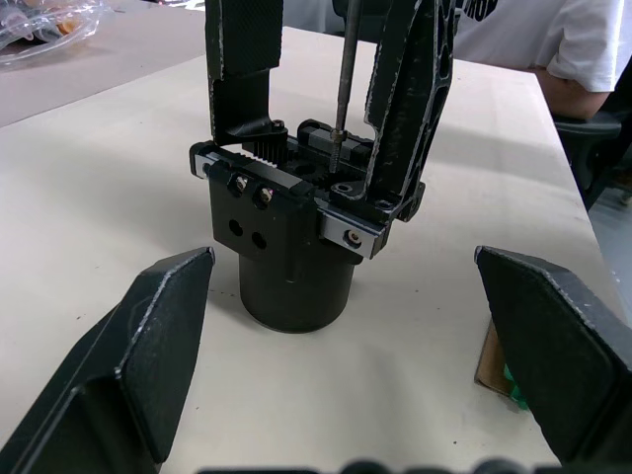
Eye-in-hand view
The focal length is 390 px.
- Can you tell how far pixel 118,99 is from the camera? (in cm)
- 33.8 cm
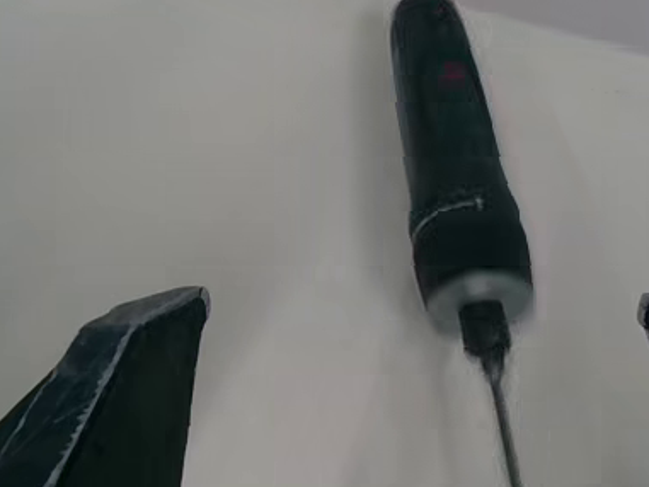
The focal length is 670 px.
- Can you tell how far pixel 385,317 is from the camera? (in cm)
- 21.5 cm
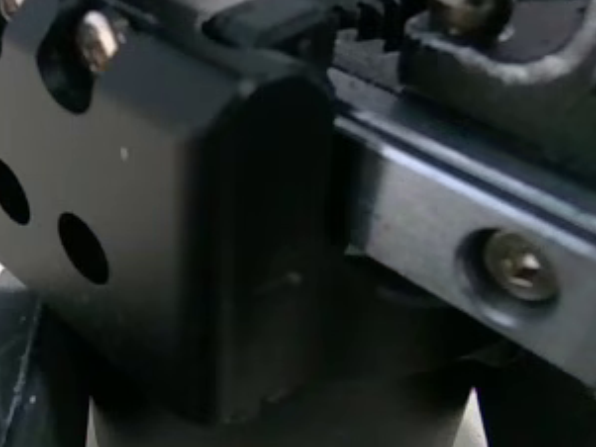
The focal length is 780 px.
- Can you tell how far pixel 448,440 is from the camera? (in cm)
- 8.9 cm
